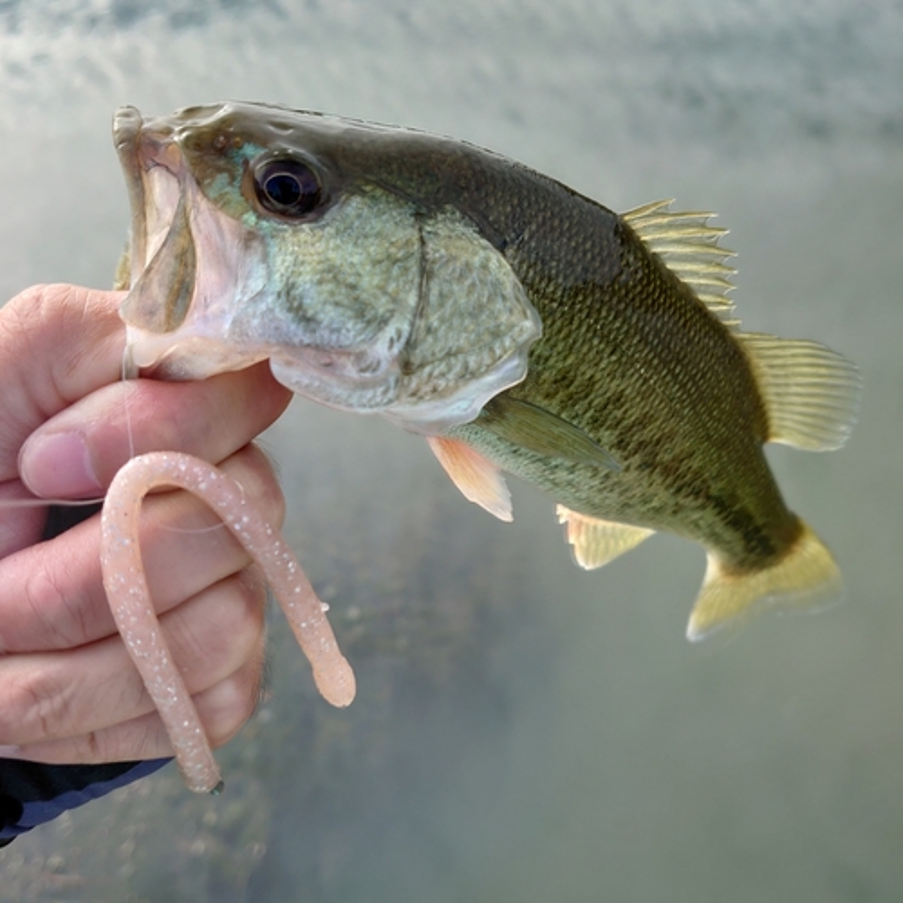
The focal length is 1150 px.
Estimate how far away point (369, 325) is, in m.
0.234
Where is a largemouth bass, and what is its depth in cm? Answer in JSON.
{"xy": [488, 331], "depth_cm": 24.2}
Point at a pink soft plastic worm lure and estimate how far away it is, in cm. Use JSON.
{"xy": [145, 614], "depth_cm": 22.5}
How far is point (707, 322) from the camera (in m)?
0.284
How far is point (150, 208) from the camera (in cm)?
21.8
